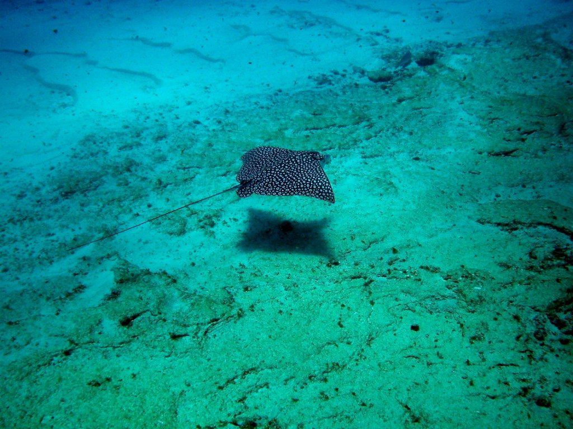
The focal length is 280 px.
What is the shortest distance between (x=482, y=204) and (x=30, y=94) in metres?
12.5

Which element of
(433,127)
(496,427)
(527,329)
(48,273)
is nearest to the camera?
(496,427)

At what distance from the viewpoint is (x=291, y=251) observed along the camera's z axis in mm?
4781

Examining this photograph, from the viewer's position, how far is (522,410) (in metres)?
2.79

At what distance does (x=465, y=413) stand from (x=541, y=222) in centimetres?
354

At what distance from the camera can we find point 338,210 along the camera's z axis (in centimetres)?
545

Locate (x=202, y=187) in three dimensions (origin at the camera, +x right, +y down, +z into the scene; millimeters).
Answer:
(-1772, -581, 6020)

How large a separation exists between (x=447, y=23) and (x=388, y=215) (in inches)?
503

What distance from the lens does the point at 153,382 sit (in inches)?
122

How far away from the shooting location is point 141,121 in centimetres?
795

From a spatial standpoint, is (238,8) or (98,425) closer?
(98,425)

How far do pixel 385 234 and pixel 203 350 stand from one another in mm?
3342

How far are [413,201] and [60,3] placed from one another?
65.4ft

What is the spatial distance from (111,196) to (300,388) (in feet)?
16.8

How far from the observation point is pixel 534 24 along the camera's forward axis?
11.7 m

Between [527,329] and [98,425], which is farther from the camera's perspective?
[527,329]

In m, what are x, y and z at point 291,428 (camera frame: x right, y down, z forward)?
(0.05, 2.10, 2.78)

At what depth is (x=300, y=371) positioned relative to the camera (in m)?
3.23

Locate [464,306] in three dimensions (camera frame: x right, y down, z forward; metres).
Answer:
(2.32, 1.20, 3.70)

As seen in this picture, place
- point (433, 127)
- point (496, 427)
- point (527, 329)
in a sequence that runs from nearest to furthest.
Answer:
point (496, 427) → point (527, 329) → point (433, 127)

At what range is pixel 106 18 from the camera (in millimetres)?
13188

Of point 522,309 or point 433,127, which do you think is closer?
point 522,309

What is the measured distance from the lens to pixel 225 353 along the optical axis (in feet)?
11.1
